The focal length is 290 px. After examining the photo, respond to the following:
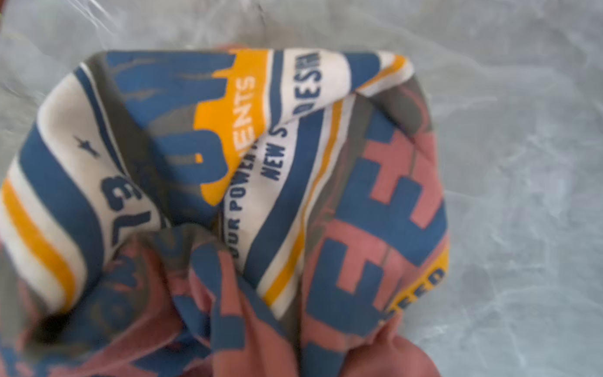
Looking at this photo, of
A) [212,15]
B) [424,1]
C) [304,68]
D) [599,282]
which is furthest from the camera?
[212,15]

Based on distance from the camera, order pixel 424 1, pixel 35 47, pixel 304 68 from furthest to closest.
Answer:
pixel 35 47 → pixel 424 1 → pixel 304 68

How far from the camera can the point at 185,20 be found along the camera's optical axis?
0.20m

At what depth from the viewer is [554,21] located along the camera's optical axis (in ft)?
0.53

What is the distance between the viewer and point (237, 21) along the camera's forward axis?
0.19 metres

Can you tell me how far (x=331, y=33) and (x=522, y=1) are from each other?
96 mm

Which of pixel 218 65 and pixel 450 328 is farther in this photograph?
pixel 450 328

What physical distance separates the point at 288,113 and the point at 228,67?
0.75 inches

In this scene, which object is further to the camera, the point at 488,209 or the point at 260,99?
the point at 488,209

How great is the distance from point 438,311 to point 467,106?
95 mm

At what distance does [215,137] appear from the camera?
0.07m

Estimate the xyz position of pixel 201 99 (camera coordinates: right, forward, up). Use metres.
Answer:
(-0.026, 0.072, 0.021)

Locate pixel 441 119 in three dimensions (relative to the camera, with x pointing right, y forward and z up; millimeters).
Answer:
(70, 159, 33)

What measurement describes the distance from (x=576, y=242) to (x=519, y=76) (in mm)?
75

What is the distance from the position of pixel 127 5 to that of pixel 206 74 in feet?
0.66

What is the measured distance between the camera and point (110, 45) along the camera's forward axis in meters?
0.20

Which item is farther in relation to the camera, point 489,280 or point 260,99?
point 489,280

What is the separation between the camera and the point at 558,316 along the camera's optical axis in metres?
0.14

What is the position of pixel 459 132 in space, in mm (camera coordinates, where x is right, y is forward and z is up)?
(77, 157, 26)

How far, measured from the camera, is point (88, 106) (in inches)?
2.66

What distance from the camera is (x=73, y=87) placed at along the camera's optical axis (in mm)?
67

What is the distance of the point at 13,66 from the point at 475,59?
33.6cm

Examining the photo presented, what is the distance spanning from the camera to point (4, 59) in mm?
219
